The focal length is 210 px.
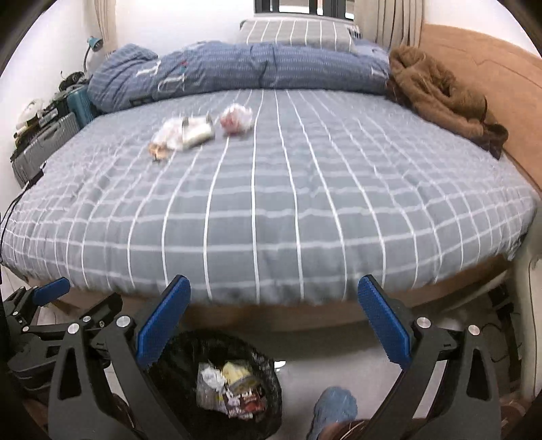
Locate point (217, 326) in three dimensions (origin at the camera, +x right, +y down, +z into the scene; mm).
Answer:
(-104, 189, 331)

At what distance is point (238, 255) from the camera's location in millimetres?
198

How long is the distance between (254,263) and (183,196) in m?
0.12

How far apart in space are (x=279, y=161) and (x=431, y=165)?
0.944 feet

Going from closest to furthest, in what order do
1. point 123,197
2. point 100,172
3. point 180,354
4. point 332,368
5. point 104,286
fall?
1. point 104,286
2. point 123,197
3. point 100,172
4. point 180,354
5. point 332,368

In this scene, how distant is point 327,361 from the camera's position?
0.51 metres

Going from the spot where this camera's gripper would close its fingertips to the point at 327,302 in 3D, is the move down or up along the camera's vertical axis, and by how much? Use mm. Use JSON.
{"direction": "down", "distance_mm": 55}

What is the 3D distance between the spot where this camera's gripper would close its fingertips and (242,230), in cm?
8.8

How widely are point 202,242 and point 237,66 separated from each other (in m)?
0.81

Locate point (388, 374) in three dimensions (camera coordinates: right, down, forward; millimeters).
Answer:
(357, 487, 453)

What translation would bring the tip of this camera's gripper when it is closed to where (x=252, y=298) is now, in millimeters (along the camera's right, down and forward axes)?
(-24, 42, 72)

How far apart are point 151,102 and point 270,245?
1.03 metres

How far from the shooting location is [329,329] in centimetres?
58.1

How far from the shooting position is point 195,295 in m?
0.19

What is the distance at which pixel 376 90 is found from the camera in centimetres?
79.0

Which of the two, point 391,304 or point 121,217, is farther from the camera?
point 121,217

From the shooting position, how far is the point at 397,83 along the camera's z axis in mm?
654

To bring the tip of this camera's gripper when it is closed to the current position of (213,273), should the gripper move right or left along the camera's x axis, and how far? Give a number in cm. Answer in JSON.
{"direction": "left", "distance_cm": 6.1}

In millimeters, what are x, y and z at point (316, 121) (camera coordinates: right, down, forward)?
(92, -225, 429)

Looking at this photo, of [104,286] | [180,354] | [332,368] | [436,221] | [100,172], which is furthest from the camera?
[332,368]

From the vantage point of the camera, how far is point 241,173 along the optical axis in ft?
0.88

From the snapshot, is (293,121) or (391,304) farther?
(293,121)

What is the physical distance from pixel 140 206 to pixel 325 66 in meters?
0.88

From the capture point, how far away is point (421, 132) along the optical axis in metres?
0.43

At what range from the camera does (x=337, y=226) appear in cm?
21.5

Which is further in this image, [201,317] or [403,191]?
[201,317]

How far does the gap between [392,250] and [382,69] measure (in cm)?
99.5
